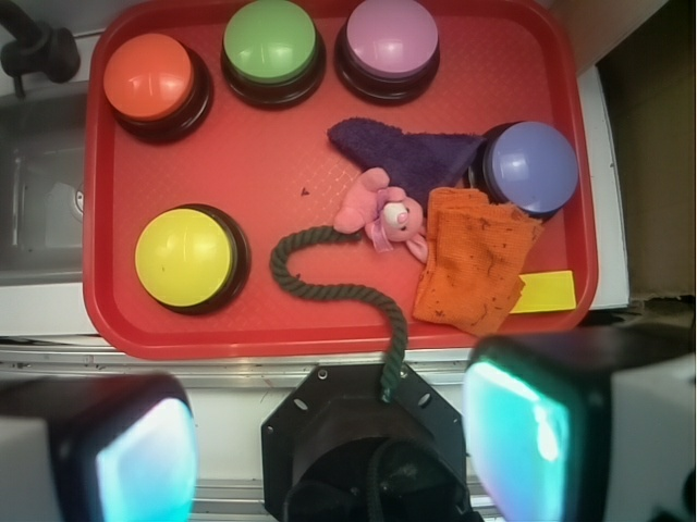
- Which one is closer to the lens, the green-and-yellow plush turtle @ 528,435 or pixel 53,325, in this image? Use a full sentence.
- I don't see any green-and-yellow plush turtle in this image.
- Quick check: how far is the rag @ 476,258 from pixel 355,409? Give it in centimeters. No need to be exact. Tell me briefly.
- I'd say 14 cm.
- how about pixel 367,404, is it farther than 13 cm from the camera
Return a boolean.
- True
